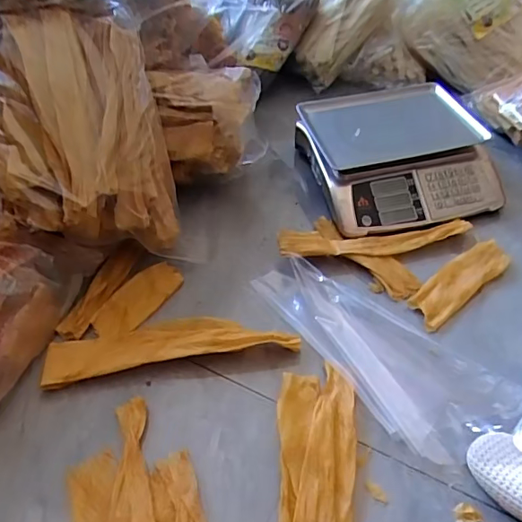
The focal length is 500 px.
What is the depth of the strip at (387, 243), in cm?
90.1
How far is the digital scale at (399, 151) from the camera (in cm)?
101.7
